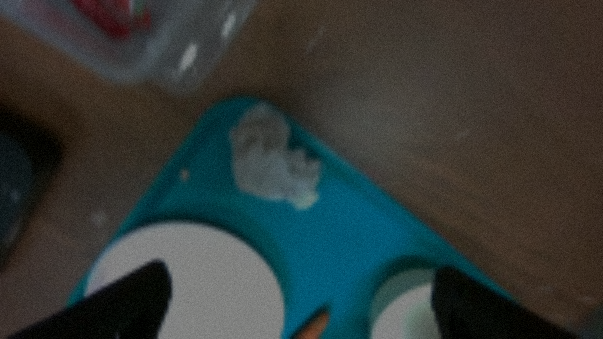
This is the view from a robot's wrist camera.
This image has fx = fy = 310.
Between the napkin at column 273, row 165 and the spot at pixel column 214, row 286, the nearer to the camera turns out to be the napkin at column 273, row 165.
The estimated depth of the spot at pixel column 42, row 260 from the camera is 0.294 m.
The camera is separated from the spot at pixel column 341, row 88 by 0.272 m.
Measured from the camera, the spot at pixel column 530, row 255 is 0.320 m away.
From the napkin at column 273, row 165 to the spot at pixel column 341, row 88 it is 0.093 m.
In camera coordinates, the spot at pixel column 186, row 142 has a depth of 0.266 m.
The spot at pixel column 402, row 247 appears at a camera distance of 0.306 m.
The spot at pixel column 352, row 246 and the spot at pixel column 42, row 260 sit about 0.302 m from each other.
